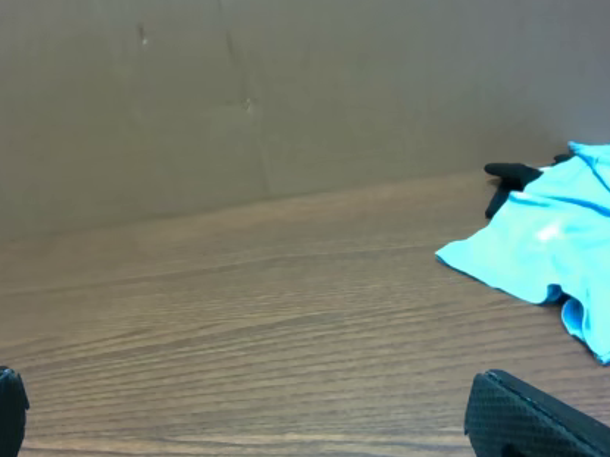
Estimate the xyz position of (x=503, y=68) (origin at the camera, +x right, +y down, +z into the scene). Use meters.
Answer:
(0.222, -0.181, 0.564)

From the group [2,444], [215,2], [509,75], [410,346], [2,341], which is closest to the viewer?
[2,444]

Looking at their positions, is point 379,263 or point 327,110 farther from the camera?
point 327,110

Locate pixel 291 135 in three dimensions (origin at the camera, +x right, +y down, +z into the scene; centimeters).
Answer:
(-1.8, -11.7, 60.3)

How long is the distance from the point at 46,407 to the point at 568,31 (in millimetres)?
635

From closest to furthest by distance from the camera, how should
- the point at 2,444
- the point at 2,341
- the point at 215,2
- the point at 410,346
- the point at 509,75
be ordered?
the point at 2,444, the point at 410,346, the point at 2,341, the point at 215,2, the point at 509,75

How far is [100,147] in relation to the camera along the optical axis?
0.611 meters

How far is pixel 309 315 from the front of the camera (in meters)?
0.422

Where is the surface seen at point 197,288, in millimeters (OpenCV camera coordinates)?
(-112, 63, 487)

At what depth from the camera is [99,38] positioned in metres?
0.545

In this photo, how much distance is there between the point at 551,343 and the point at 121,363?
1.096 ft

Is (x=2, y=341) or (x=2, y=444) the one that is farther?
(x=2, y=341)

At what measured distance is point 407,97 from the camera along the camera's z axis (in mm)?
580

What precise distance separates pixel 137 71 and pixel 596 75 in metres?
0.528

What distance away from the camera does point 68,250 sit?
626 millimetres

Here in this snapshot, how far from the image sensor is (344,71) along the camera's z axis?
56.6 cm

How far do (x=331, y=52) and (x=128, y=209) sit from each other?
1.134 ft

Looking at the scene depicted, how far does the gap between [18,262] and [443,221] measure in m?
0.553

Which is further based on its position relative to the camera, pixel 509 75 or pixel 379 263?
pixel 509 75

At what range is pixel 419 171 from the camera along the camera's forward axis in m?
0.621

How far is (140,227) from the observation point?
2.146ft

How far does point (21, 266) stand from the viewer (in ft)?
1.996

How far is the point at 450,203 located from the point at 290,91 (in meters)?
0.228
